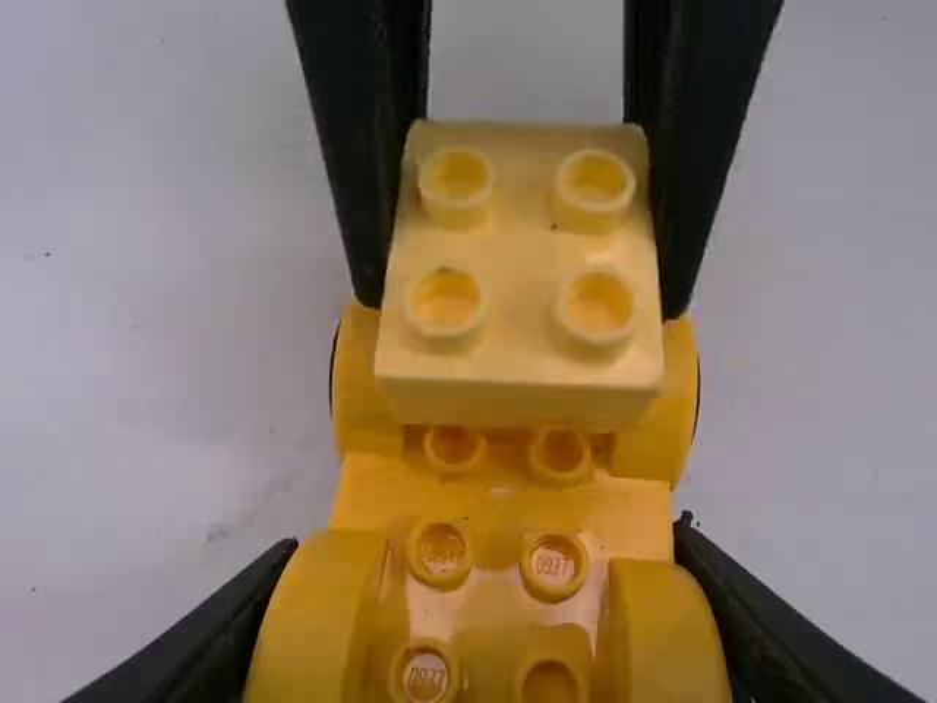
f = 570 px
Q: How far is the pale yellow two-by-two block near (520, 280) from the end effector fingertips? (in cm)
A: About 5.1 cm
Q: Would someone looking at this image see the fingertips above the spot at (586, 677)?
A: Yes
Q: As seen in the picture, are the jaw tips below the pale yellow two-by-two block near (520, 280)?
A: Yes
